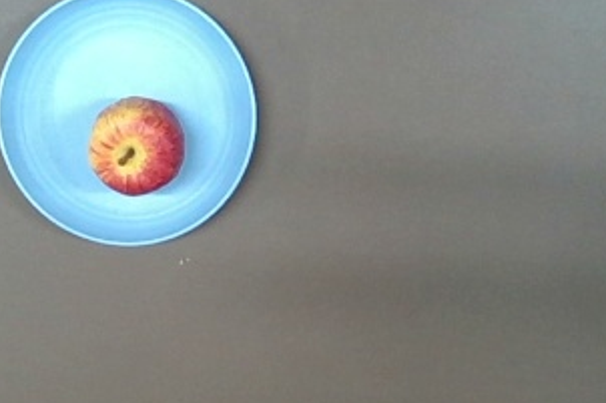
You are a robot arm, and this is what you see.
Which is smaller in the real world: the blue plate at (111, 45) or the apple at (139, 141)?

The apple

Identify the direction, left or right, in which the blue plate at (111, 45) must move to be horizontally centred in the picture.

Right

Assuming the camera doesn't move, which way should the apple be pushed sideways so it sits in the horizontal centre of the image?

Right

